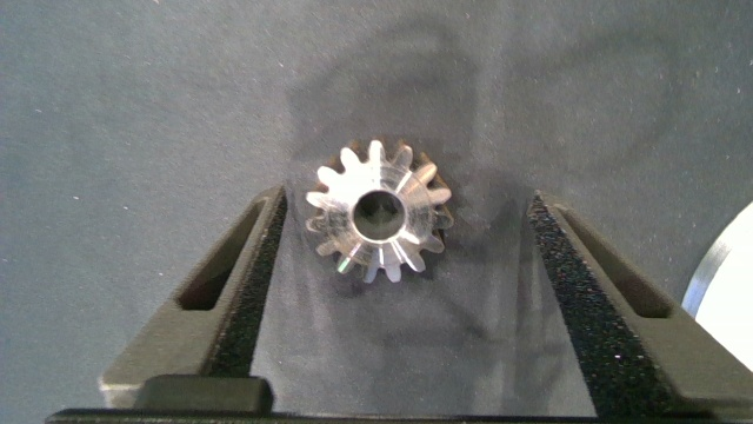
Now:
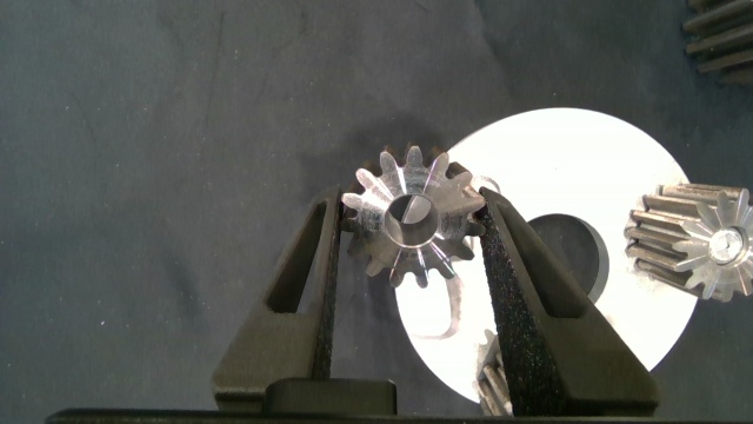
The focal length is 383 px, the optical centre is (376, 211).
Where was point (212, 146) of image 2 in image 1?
[591, 38]
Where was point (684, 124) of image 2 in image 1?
out of view
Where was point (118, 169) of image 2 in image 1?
[463, 21]
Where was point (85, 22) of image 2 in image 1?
out of view
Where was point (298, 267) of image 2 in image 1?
on the gripper
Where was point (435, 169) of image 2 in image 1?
moved
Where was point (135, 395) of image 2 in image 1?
[350, 298]
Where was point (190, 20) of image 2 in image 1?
out of view
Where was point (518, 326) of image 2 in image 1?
on the gripper
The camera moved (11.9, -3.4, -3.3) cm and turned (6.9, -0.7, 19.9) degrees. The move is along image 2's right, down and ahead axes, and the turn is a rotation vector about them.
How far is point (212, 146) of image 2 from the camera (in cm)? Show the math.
Match in image 1: (591, 38)
Lens distortion: small
Without the rotation = (591, 38) rotated by (-6.9, 0.7, -19.9) degrees = (524, 30)
Parallax in x = 524 - 212 = 312 px
Pixels from centre = 524 - 376 = 148 px
Depth = (focal length * move right - pixels from centre * move ahead) / parallax = (383 * 11.9 - 148 * (-3.3)) / 312 = (4557.7 - (-488.4)) / 312 = 5046.1 / 312 = 16.2 cm
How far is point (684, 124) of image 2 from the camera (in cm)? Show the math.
Match in image 1: out of view, so can't triangulate
Depth ~ 16.7 cm
